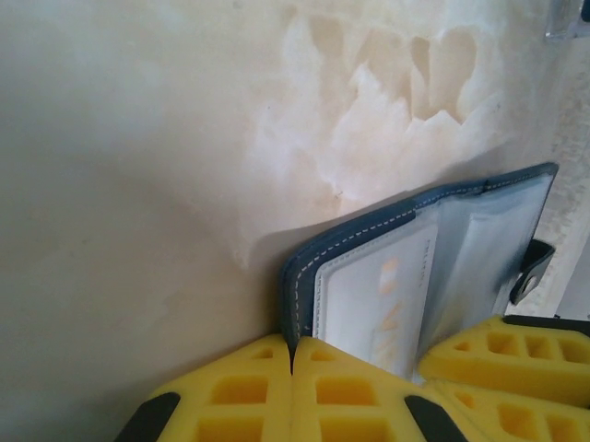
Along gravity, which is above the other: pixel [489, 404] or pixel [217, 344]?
Pixel [489, 404]
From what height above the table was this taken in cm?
Roughly 5.5 centimeters
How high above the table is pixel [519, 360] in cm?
Roughly 4.0 centimeters
